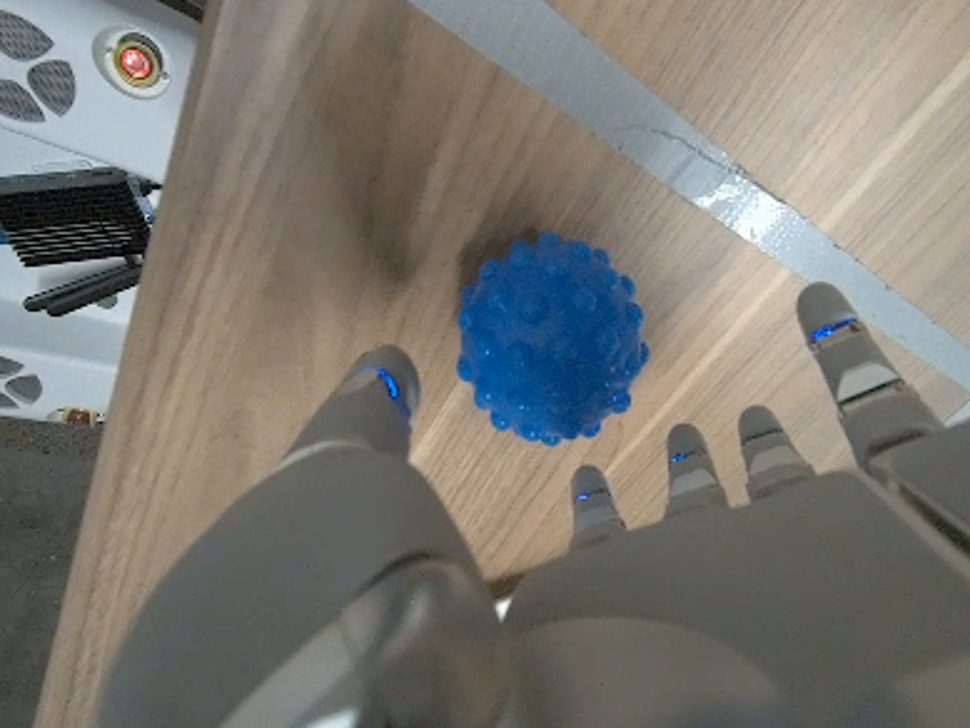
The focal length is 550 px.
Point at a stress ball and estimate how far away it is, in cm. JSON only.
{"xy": [554, 340], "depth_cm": 15.7}
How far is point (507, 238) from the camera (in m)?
0.19
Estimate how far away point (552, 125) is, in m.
0.17
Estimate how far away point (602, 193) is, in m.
0.19
